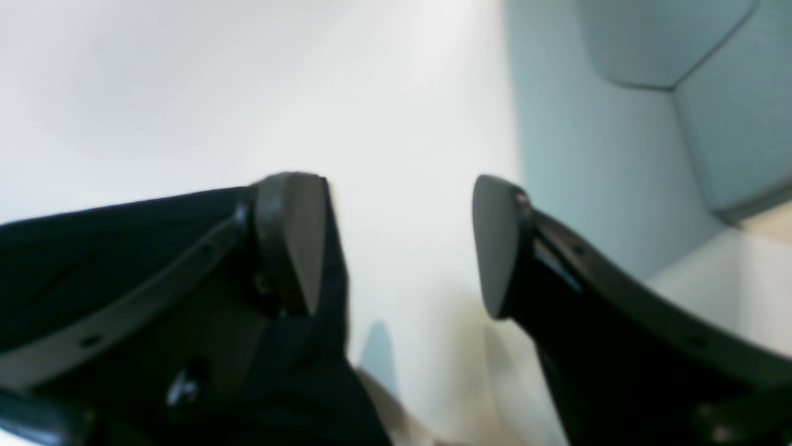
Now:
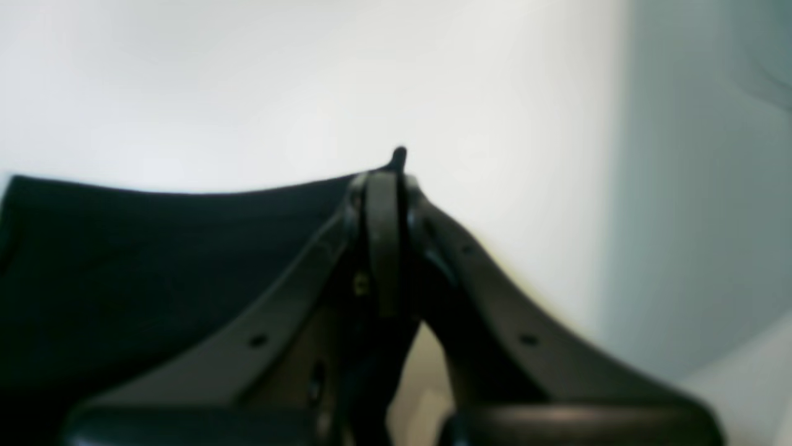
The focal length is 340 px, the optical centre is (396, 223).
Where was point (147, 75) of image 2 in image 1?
[149, 112]
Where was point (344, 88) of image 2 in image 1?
[313, 110]
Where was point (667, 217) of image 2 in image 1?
[580, 188]
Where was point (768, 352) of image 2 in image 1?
[674, 286]
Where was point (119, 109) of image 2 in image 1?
[127, 140]
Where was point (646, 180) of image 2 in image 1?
[559, 162]
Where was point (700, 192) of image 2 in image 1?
[603, 167]
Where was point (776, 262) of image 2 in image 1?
[670, 215]
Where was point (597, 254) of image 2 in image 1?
hidden
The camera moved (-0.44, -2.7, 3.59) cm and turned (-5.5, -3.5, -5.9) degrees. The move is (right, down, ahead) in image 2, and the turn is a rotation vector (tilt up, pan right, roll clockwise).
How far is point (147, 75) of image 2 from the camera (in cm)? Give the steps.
Match in image 1: (149, 112)
Lens distortion: small
Without the rotation = (149, 112) rotated by (5.5, 3.5, 5.9) degrees = (185, 56)
Disparity in x = 185 - 147 = 38 px
Pixels from centre = 185 - 396 = -211 px
Depth = (focal length · move right - pixels from centre · move ahead) / disparity = (340 · (-0.44) - (-211) · 3.59) / 38 = (-149.6 - (-757.49)) / 38 = 607.89 / 38 = 16.0 cm
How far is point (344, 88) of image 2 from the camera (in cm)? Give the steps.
Match in image 1: (313, 110)
Lens distortion: small
Without the rotation = (313, 110) rotated by (5.5, 3.5, 5.9) degrees = (346, 67)
Disparity in y = 67 - 88 = -21 px
Pixels from centre = 67 - 223 = -156 px
Depth = (focal length · move down - pixels from centre · move ahead) / disparity = (340 · (-2.7) - (-156) · 3.59) / (-21) = (-918 - (-560.04)) / (-21) = -357.96 / (-21) = 17.0 cm
